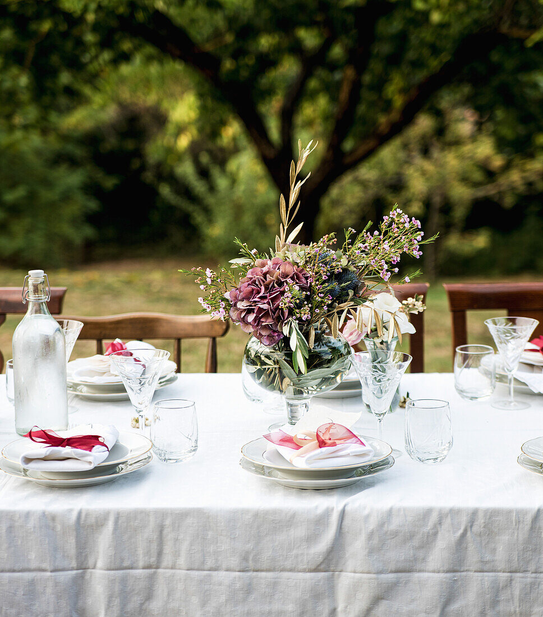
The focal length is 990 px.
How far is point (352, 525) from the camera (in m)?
1.630
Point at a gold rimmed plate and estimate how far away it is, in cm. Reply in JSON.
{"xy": [321, 482], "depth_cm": 168.6}
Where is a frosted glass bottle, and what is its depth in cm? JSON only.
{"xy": [38, 363], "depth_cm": 189.5}
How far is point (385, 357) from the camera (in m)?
1.909
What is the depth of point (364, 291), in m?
2.001
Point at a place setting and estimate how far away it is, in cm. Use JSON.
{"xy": [110, 373], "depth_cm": 227.0}
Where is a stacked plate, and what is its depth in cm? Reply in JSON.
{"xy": [313, 475], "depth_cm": 171.0}
